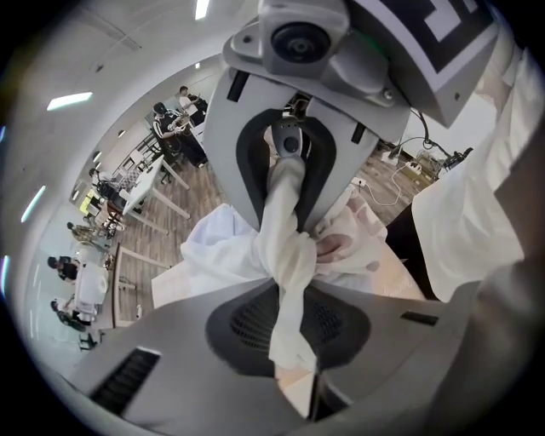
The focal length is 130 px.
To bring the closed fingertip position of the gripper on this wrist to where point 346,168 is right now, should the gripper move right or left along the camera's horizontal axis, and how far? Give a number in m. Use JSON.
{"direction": "right", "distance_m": 0.033}

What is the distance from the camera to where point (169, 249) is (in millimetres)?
1371

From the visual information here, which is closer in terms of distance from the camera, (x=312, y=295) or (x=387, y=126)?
(x=387, y=126)

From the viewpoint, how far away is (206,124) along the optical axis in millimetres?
54

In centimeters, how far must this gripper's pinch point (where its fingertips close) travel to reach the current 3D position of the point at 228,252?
6.1

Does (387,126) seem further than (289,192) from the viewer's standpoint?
No

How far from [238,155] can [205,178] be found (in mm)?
2242

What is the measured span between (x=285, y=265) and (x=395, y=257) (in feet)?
1.499

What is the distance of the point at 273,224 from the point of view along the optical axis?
10.7 centimetres

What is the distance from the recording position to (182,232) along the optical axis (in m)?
1.455

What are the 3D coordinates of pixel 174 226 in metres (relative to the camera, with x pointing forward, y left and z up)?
(1.529, 1.510, -0.176)

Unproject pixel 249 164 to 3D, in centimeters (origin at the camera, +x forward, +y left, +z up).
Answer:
(7.6, 1.9, 3.1)

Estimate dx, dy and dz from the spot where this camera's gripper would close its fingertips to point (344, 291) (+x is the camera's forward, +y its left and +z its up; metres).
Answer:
(-0.037, -0.035, 0.002)

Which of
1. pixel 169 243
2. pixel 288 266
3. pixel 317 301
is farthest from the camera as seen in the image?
pixel 169 243

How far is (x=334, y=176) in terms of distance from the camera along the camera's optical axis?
0.077 meters

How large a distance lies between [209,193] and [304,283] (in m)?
1.928

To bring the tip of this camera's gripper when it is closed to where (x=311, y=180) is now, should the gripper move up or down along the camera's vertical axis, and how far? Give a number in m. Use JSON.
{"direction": "up", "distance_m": 0.076}

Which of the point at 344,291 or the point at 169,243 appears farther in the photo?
the point at 169,243

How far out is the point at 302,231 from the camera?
0.350ft

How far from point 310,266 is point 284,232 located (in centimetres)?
3.5

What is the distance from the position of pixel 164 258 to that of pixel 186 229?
507 millimetres

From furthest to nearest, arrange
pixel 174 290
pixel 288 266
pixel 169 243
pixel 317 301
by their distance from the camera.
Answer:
pixel 169 243
pixel 174 290
pixel 288 266
pixel 317 301

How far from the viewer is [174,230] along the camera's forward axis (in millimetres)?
1497

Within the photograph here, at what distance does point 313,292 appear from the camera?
0.268ft

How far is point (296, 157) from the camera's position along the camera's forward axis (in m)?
0.094

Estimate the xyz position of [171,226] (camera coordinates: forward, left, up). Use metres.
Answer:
(1.541, 1.575, -0.179)

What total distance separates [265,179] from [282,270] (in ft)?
0.241
